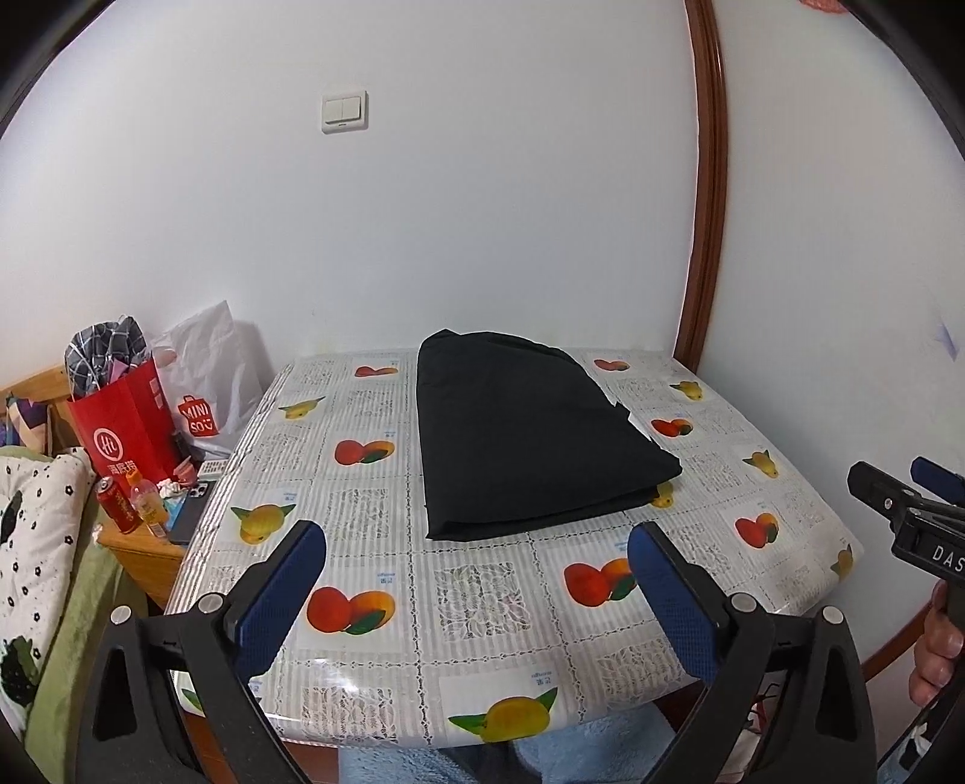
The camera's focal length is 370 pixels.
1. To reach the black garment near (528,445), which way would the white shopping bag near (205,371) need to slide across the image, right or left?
right
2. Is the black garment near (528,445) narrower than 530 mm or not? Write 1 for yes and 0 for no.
1
